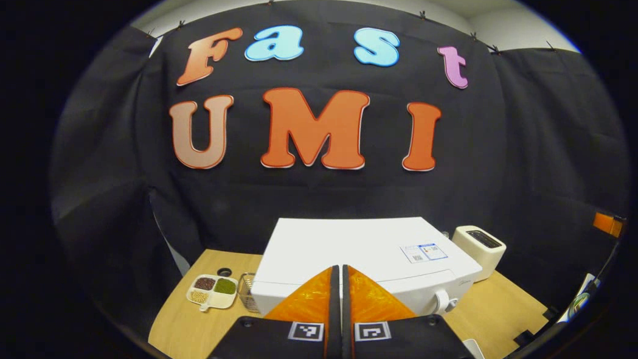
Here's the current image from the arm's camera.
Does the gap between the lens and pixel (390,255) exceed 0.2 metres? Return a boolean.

True

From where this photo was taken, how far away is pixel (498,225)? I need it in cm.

68.7 centimetres.

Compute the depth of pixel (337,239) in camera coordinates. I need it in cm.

38.8 centimetres, roughly.

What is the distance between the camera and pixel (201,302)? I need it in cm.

38.0 centimetres from the camera.

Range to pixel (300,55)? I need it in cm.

It's 58.4 centimetres away.

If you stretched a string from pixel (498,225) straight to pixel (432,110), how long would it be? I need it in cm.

It comes to 79.1 centimetres.

